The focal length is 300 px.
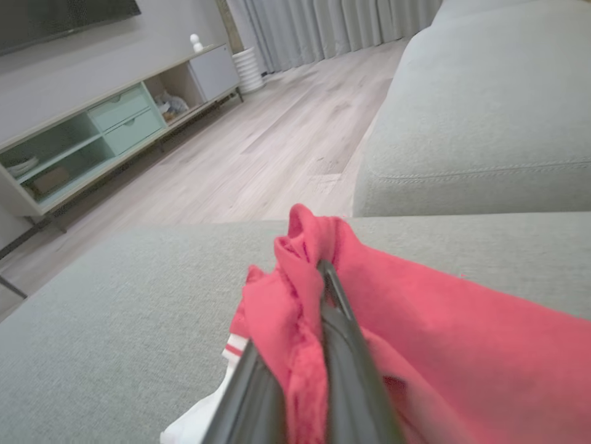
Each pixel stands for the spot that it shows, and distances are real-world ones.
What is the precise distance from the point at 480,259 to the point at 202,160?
1.856 metres

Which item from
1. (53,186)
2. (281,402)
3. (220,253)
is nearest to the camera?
(281,402)

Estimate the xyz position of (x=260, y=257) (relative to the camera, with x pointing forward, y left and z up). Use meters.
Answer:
(0.305, 0.036, -0.036)

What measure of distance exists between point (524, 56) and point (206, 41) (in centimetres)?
297.1

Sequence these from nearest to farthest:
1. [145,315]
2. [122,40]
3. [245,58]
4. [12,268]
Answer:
[145,315] → [12,268] → [122,40] → [245,58]

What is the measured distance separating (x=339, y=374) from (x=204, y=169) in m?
1.789

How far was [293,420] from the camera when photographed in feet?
0.191

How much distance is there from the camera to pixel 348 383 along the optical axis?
2.29 inches

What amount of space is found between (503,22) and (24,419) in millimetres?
1176

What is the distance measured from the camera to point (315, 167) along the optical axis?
51.98 inches

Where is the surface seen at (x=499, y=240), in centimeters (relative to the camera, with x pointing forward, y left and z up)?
(23.1, -16.0, -1.4)

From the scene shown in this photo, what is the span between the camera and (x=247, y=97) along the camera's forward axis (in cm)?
300.5

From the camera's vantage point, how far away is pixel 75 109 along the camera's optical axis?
1.695 meters

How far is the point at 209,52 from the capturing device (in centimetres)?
250.5

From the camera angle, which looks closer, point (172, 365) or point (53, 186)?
point (172, 365)

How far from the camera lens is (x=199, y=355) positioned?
0.218 m

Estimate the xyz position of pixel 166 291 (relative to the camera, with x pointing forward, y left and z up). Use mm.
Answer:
(303, 129, -70)

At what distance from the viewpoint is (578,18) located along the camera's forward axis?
0.669 metres

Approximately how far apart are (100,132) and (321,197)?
1.473m

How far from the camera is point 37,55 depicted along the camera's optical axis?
5.966ft

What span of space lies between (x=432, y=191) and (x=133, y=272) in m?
0.395

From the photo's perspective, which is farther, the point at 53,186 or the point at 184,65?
the point at 184,65

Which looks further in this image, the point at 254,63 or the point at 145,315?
the point at 254,63
